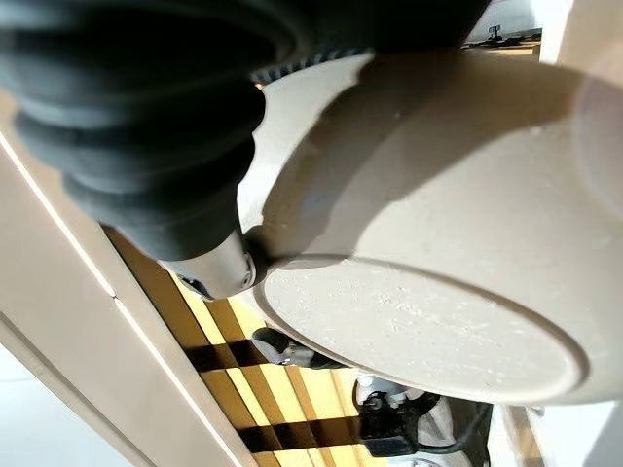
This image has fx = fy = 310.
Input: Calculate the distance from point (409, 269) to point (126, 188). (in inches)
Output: about 3.1 inches
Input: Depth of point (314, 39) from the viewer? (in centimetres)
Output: about 6.5 centimetres
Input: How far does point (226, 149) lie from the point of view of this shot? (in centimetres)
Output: about 6.7 centimetres
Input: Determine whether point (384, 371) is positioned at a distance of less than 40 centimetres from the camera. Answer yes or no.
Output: yes
